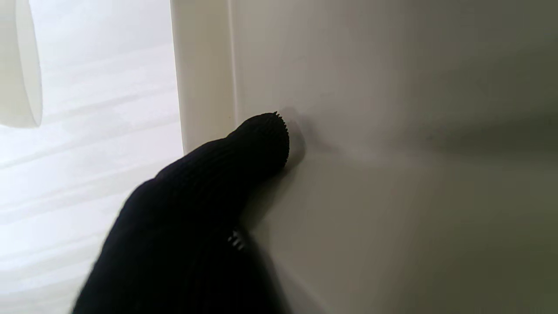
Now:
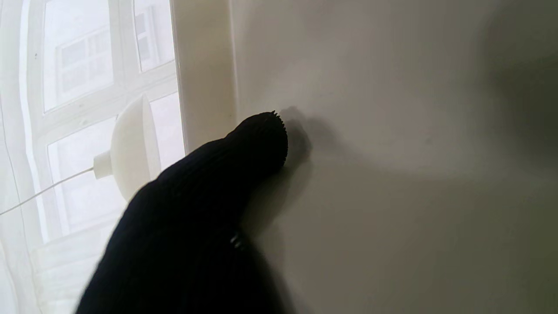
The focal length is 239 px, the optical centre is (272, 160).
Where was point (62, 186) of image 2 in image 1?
out of view
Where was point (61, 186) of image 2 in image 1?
out of view
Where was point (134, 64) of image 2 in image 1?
out of view
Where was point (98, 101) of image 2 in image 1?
out of view
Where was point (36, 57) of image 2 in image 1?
out of view
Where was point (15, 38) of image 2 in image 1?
out of view
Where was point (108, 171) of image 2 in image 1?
out of view
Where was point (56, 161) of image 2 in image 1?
out of view
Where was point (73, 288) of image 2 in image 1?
out of view
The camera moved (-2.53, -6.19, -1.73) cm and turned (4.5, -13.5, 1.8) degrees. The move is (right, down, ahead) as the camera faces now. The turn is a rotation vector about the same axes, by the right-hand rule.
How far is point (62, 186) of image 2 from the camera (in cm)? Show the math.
Match in image 1: out of view, so can't triangulate
Estimated depth ≈ 30.8 cm
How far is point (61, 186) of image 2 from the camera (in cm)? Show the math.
Match in image 1: out of view, so can't triangulate
Estimated depth ≈ 30.9 cm
